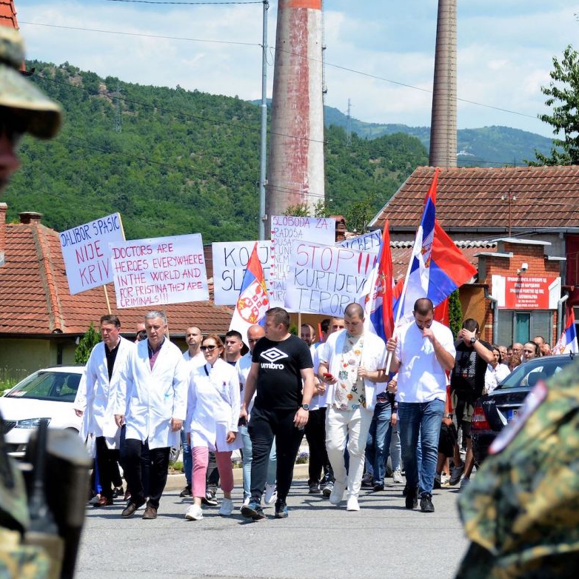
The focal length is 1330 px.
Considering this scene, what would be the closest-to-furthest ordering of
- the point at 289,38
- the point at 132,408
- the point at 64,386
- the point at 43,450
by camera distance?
1. the point at 43,450
2. the point at 132,408
3. the point at 64,386
4. the point at 289,38

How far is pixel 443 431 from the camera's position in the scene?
15.5m

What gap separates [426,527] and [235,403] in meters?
2.57

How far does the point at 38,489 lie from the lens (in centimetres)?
212

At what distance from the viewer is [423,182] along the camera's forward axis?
5353 centimetres

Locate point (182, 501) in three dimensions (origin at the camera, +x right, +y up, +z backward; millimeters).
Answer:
(-1191, -2362, -14827)

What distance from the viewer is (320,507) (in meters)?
13.9

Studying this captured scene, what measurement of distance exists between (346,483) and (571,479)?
41.9 ft

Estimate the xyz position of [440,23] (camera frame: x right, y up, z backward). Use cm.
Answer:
(669, 1182, -5856)

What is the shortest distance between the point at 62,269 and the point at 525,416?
4272 centimetres

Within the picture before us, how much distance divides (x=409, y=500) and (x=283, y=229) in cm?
749

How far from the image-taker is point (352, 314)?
1358cm

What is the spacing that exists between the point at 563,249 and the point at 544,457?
1965 inches

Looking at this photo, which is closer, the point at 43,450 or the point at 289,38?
the point at 43,450

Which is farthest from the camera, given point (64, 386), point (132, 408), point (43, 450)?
point (64, 386)

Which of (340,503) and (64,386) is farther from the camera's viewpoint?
(64,386)

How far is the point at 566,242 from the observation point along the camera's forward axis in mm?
51317

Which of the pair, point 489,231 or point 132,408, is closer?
point 132,408

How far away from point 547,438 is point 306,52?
46.2 metres

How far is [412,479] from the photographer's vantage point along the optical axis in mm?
13407

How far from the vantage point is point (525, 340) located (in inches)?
1808

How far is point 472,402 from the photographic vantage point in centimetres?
1604

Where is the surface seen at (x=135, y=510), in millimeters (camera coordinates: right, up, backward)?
(-1547, -2216, -13362)
